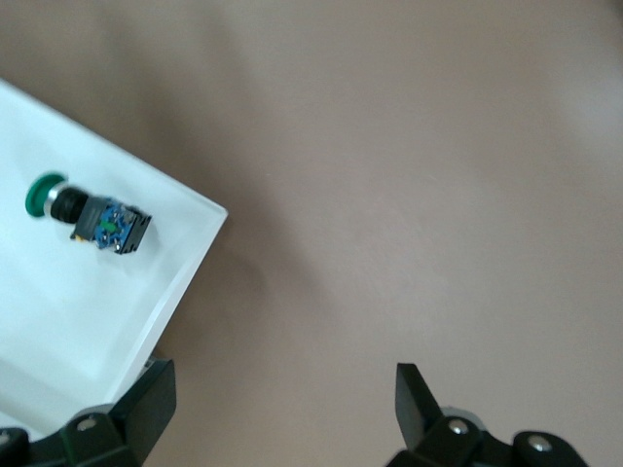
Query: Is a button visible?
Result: yep
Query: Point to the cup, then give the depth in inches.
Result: I can't spot any cup.
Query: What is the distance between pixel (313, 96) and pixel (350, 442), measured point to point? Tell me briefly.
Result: Just about 14.1 inches.
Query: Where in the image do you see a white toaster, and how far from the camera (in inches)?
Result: I don't see any white toaster in this image.
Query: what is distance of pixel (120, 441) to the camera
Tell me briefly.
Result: Maybe 4.0 inches.
